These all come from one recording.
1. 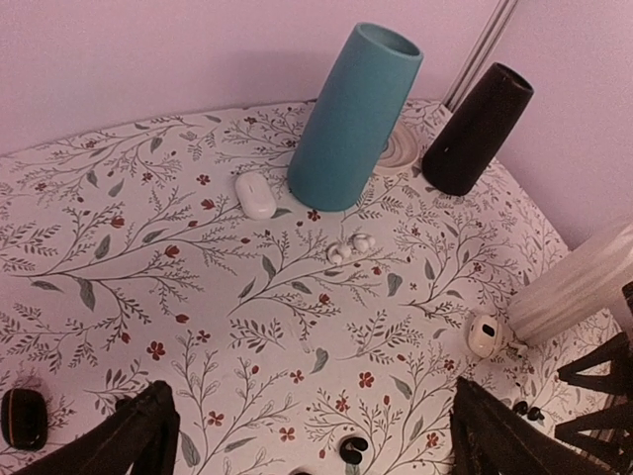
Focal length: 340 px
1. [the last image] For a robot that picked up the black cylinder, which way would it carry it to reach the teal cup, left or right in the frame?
left
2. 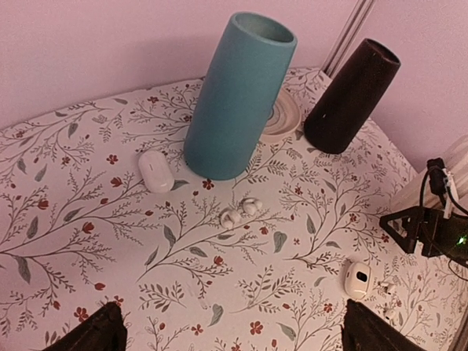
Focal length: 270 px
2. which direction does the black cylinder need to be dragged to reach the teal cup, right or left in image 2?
left
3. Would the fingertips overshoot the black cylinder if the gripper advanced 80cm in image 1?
yes
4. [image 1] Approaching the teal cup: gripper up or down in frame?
up
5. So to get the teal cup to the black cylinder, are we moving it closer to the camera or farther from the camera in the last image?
farther
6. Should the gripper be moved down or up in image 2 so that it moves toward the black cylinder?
up
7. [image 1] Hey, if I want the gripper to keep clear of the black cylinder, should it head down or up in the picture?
down
